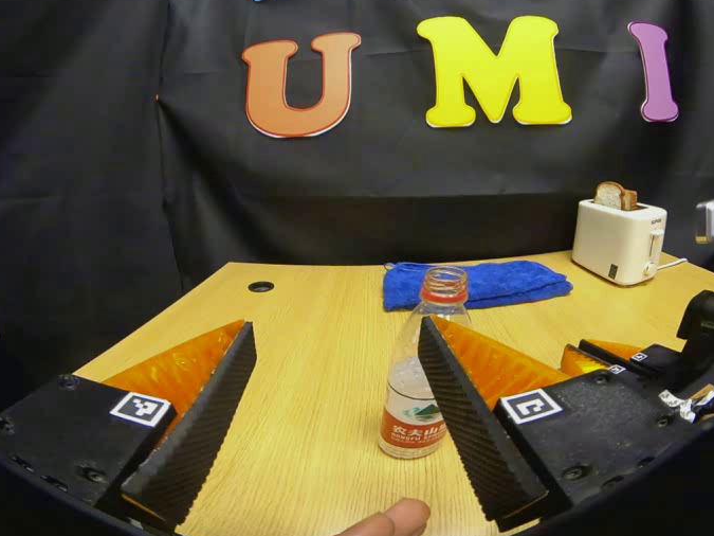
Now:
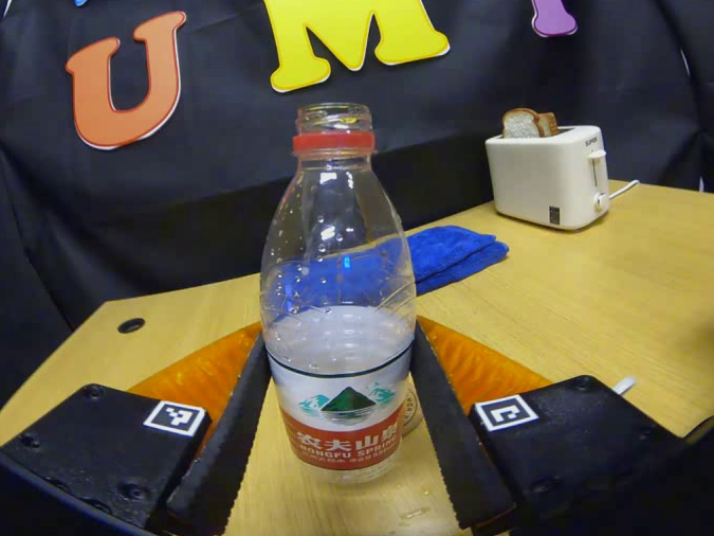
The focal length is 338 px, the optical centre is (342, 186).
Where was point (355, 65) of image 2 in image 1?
[495, 118]
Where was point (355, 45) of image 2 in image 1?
[499, 101]
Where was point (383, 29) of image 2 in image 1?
[523, 92]
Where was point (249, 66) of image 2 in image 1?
[409, 97]
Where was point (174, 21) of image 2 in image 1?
[350, 41]
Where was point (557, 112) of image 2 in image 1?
[640, 191]
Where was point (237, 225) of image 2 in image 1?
[371, 224]
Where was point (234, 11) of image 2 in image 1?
[403, 45]
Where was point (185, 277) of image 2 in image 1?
[309, 256]
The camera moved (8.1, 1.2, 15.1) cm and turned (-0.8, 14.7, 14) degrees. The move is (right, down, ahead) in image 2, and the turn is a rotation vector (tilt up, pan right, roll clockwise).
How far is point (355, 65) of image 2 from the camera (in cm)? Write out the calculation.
Match in image 1: (495, 118)
Lens distortion: too large to triangulate
Depth ≈ 55.6 cm
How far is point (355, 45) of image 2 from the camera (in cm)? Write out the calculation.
Match in image 1: (499, 101)
Lens distortion: too large to triangulate
Depth ≈ 55.1 cm
